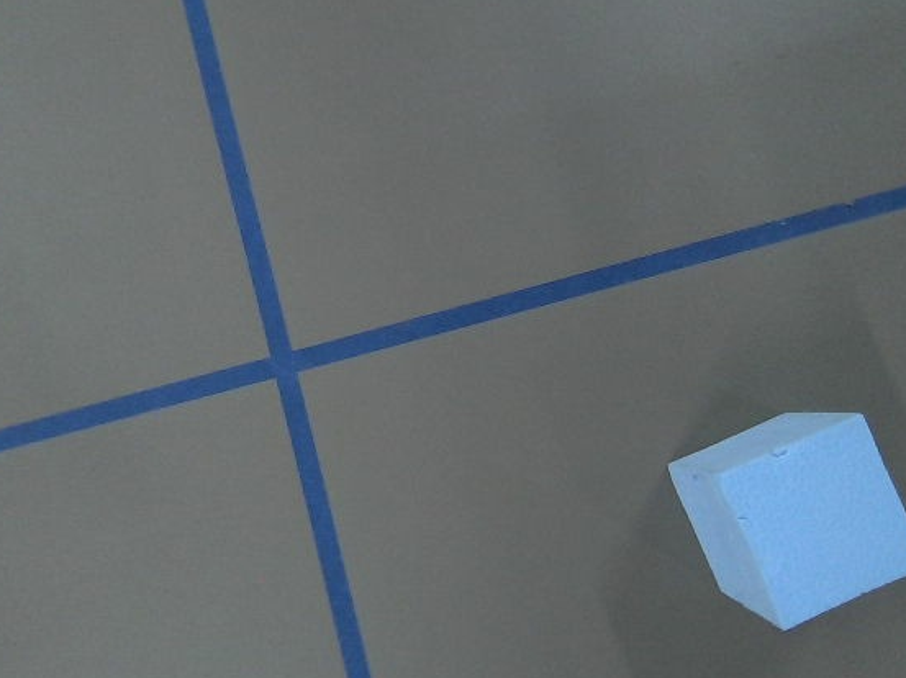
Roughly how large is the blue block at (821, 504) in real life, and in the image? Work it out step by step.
True size: about 7.9 cm
Opposite edges: (707, 555), (888, 475)
Apparent size = sqrt((888 - 707)^2 + (555 - 475)^2) = 198 px
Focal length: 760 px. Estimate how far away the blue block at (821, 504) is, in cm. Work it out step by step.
Depth = focal length * true size / apparent size = 760 * 7.9 / 198 = 30.3 cm
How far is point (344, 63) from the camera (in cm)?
35.5
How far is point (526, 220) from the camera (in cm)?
34.9
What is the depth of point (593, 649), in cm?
33.4
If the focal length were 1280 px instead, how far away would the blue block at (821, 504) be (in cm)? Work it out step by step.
Depth = focal length * true size / apparent size = 1280 * 7.9 / 198 = 51.1 cm
